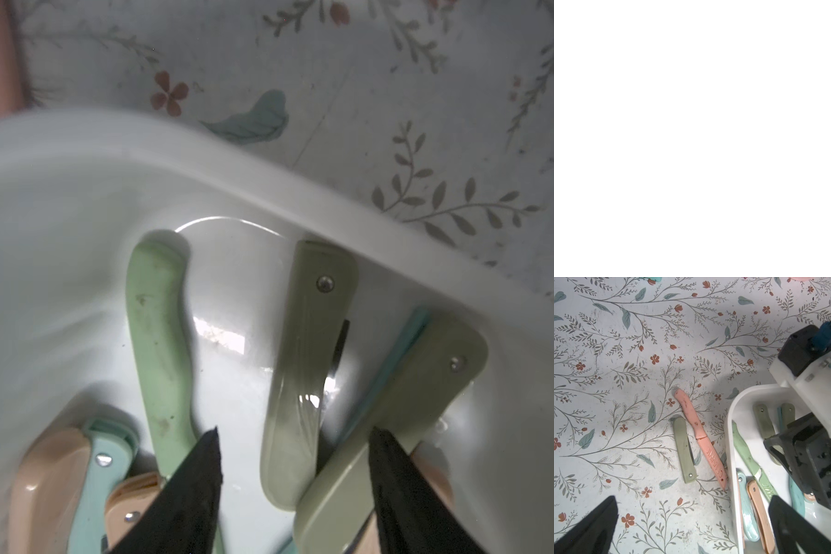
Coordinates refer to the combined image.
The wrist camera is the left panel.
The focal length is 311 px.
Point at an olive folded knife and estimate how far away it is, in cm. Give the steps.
Location: (303, 364)
Edges: (276, 506), (330, 244)
Apparent size = √((330 - 276)² + (506 - 244)²) = 268 px
True size ≈ 8.6 cm
Distance from the camera = focal length · true size / apparent size = 311 · 8.6 / 268 = 10.0 cm
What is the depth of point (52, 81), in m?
0.102
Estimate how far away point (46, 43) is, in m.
0.099
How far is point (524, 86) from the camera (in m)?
0.093
